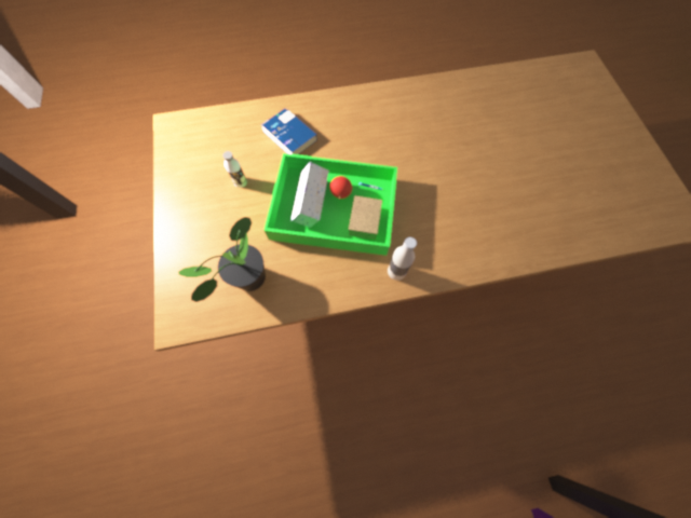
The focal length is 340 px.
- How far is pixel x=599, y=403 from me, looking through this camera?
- 1.54 metres
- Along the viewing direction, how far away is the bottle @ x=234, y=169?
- 1.12 metres
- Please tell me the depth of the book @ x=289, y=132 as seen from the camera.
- 1.26 metres
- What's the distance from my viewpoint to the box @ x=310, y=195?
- 1.10 metres
